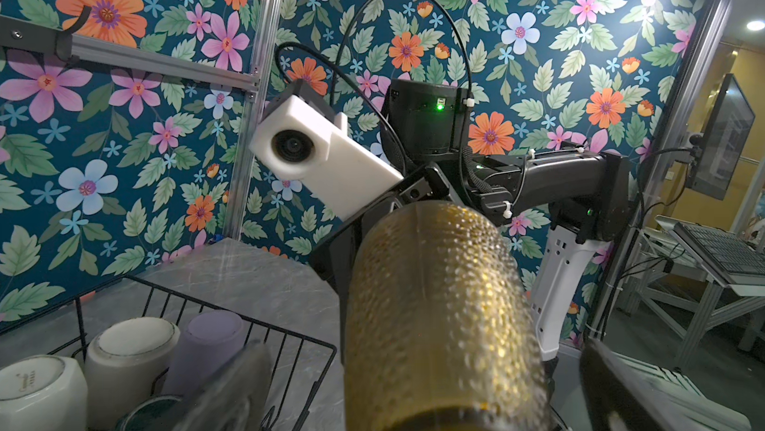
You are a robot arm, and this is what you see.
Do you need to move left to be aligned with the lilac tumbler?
yes
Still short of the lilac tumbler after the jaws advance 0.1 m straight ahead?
yes
